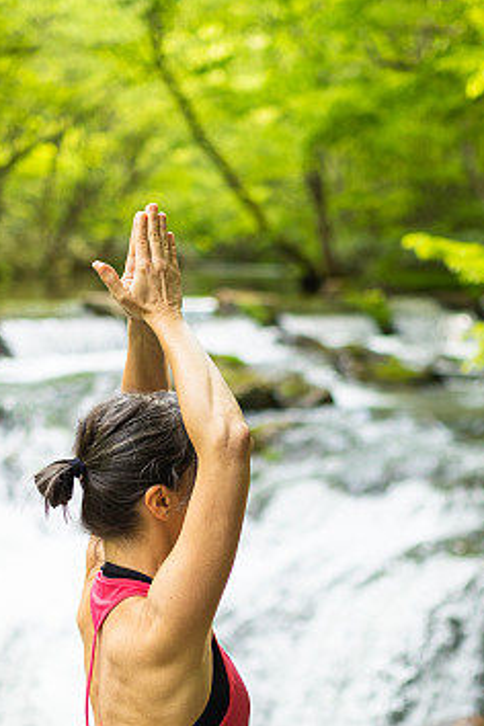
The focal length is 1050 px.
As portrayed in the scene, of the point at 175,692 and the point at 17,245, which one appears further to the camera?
the point at 17,245

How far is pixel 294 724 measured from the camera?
728cm

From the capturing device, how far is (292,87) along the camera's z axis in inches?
600

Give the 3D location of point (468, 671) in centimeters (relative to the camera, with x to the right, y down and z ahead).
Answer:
(163, 222, 732)

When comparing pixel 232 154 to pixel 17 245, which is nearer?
pixel 232 154

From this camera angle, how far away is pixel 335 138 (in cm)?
1546

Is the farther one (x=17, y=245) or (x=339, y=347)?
(x=17, y=245)

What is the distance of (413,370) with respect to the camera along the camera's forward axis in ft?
46.8

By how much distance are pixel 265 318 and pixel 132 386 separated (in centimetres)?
1423

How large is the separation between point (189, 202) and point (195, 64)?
6.46 metres

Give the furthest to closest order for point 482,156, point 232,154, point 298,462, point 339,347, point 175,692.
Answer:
point 482,156
point 232,154
point 339,347
point 298,462
point 175,692

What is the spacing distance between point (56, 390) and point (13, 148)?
1255 centimetres

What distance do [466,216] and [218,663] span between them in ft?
68.6

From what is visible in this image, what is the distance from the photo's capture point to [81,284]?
23.7 metres

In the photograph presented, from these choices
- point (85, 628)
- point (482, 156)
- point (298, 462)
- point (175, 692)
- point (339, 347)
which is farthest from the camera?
point (482, 156)

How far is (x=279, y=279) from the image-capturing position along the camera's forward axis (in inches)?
982

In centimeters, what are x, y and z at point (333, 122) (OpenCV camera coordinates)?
(126, -325, 1479)

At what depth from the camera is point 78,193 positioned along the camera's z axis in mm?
25722

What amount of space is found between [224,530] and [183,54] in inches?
659

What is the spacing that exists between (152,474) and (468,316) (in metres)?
17.4

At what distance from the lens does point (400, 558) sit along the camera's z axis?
828 cm

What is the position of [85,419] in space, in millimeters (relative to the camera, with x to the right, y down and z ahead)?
(-313, 116, 2121)

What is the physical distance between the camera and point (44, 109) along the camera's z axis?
70.0 ft
